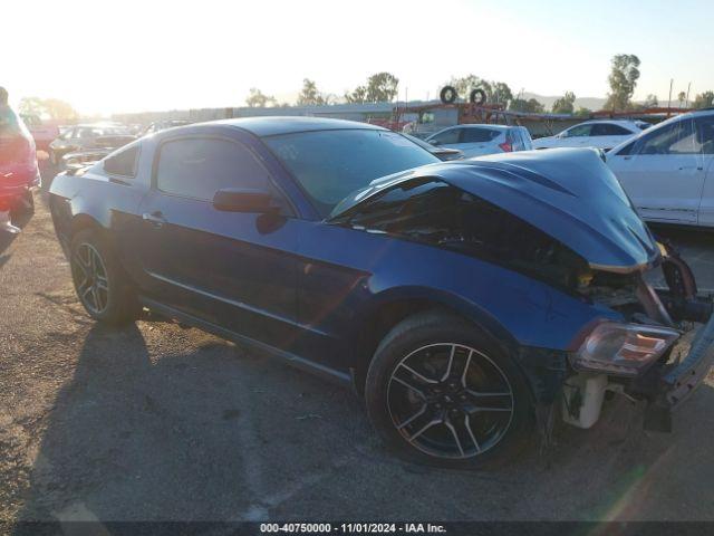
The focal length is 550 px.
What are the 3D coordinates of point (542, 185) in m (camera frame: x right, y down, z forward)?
(0.86, -0.38, 2.55)

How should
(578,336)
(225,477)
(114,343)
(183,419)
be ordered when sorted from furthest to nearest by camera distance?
(114,343) > (183,419) > (225,477) > (578,336)

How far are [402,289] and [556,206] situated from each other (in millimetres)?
773

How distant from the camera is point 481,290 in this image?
2279mm

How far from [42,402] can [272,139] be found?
207cm

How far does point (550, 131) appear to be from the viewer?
24.1 m

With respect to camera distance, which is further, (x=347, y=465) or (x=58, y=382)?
(x=58, y=382)

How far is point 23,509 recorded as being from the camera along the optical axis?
2361 mm

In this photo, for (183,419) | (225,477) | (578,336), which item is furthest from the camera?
(183,419)

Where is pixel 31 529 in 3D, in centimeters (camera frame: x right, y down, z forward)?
(-132, 106, 224)

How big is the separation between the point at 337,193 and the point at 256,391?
50.7 inches

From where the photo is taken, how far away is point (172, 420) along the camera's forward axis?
9.94 ft

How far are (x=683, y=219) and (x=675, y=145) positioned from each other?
0.87 metres

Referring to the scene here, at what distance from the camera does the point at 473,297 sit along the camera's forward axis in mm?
2279

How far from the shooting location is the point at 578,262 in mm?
2314

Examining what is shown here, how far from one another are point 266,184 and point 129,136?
45.9 feet

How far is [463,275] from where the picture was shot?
2.34 metres

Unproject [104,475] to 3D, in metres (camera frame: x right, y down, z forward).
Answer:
(-1.18, 0.97, 2.58)

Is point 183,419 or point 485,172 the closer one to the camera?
point 485,172

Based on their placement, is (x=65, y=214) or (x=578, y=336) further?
(x=65, y=214)

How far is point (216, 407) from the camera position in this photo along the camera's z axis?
317cm

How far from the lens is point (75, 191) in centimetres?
450

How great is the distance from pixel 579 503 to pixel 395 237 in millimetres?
1375
